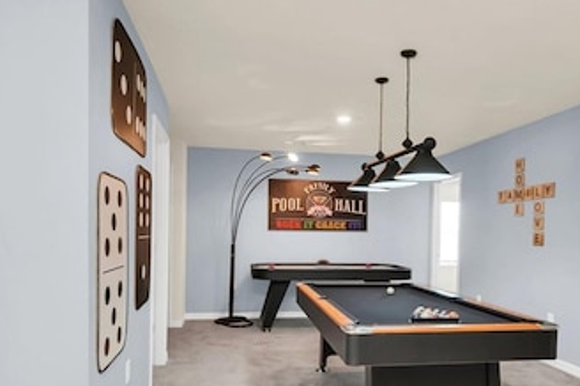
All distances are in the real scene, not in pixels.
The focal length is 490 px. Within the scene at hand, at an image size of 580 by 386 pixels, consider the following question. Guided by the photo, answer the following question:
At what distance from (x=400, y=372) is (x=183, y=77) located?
267cm

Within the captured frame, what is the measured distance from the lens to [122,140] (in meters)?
2.56

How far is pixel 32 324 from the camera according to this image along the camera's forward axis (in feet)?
5.76

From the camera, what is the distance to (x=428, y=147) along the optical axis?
10.1 feet

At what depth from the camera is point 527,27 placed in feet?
8.98

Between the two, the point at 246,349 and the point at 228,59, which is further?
the point at 246,349

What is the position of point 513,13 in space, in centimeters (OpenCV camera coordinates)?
(119, -94, 257)

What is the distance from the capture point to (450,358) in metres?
2.36

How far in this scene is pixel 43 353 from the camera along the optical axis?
1.78 m

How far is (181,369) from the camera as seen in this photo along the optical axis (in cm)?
427

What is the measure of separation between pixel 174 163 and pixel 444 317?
4273mm

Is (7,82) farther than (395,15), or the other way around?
(395,15)

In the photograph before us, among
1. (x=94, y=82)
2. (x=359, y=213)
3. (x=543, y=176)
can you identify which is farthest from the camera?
(x=359, y=213)

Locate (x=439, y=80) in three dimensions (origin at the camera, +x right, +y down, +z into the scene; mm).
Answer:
(1159, -852, 3731)

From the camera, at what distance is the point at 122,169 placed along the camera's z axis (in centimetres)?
262

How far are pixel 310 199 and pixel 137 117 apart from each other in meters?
4.33

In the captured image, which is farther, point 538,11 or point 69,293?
point 538,11

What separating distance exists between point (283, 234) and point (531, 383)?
3890 mm

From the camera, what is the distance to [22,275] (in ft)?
5.68

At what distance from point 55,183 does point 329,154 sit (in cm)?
558

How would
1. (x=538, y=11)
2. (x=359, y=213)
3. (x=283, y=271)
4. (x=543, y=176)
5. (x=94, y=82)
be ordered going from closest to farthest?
(x=94, y=82) < (x=538, y=11) < (x=543, y=176) < (x=283, y=271) < (x=359, y=213)

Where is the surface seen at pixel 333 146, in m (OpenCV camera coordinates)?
(0.61, -0.61, 6.60)

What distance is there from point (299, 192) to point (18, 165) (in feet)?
17.6
